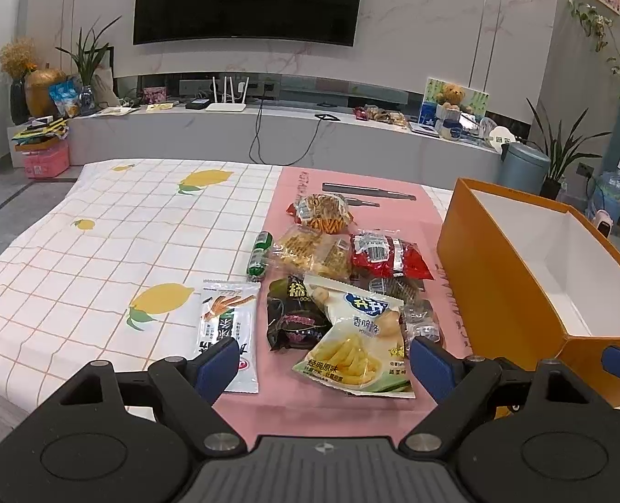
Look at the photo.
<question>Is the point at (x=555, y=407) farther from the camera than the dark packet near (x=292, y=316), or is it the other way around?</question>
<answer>The dark packet near (x=292, y=316).</answer>
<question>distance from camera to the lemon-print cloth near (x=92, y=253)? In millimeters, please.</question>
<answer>388 mm.</answer>
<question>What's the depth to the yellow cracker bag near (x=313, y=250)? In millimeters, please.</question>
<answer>372 mm.</answer>
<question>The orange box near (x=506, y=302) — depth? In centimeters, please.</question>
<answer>26.4 cm.</answer>
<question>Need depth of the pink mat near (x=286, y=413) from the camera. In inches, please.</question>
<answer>9.6 in.</answer>
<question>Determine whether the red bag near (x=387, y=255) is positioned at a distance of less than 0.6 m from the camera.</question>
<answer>Yes.</answer>
